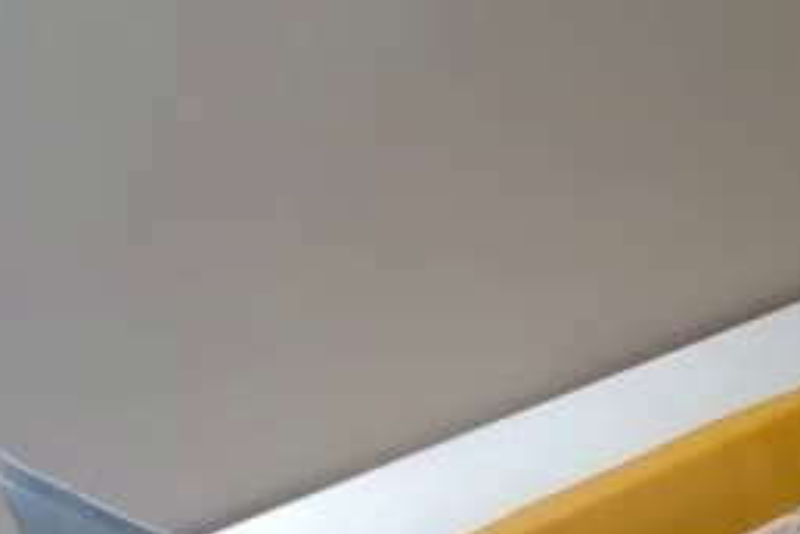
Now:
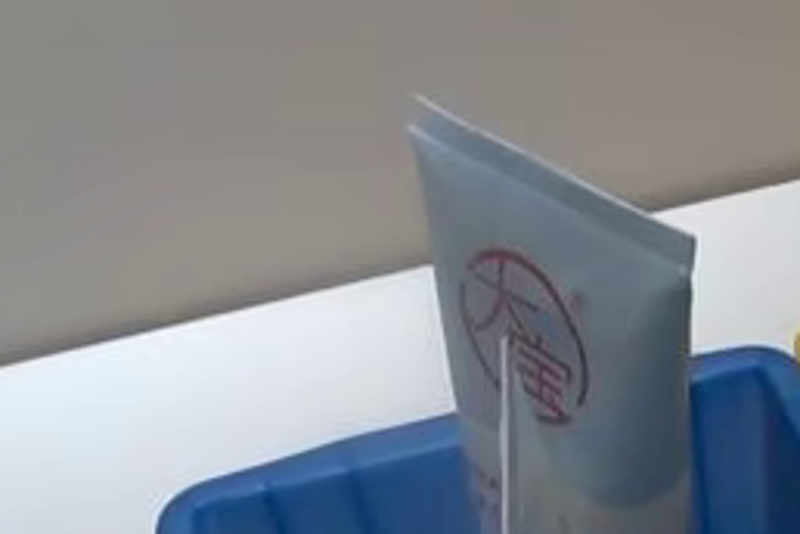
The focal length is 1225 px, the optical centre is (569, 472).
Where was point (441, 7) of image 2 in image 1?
[119, 339]
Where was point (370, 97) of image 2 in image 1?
[69, 420]
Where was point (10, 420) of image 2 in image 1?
out of view
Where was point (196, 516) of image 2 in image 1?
out of view
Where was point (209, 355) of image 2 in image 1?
out of view
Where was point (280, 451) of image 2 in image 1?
out of view
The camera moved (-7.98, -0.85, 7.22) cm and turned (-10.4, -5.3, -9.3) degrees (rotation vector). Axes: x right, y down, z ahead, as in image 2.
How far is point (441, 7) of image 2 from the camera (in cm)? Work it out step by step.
Match in image 1: (119, 339)
Lens distortion: small
Corrected for the turn = (119, 339) rotated by (10.4, 5.3, 9.3) degrees = (273, 51)
Shift in x = 273 − 441 = -168 px
Pixels from centre = 273 − 569 = -296 px
Depth = (focal length × move right − pixels from centre × move ahead) / shift = (1225 × (-7.98) − (-296) × 7.22) / (-168) = (-9775.5 − (-2137.12)) / (-168) = -7638.38 / (-168) = 45.5 cm
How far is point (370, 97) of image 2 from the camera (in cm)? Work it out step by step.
Match in image 1: (69, 420)
Lens distortion: small
Corrected for the turn = (69, 420) rotated by (10.4, 5.3, 9.3) degrees = (217, 127)
Shift in x = 217 − 370 = -153 px
Pixels from centre = 217 − 569 = -352 px
Depth = (focal length × move right − pixels from centre × move ahead) / shift = (1225 × (-7.98) − (-352) × 7.22) / (-153) = (-9775.5 − (-2541.44)) / (-153) = -7234.06 / (-153) = 47.3 cm
